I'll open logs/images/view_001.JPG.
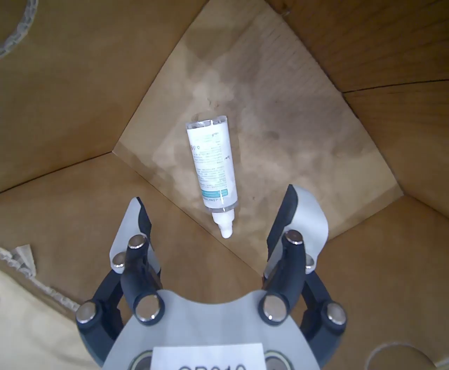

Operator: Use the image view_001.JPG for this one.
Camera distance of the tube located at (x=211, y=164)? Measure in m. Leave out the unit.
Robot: 0.164
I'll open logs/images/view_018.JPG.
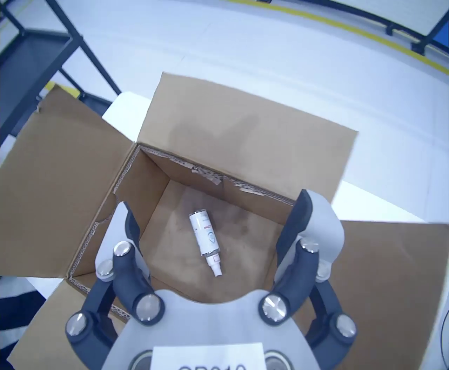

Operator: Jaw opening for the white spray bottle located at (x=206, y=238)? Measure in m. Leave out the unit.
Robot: 0.037
